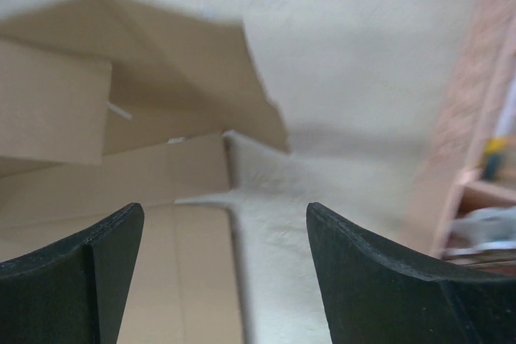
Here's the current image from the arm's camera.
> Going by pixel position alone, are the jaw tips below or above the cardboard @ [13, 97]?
In the picture, the jaw tips are below the cardboard @ [13, 97].
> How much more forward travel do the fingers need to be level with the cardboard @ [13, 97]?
Around 2.6 cm to go.
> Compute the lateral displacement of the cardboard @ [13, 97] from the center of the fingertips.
Roughly 8.9 cm to the left.
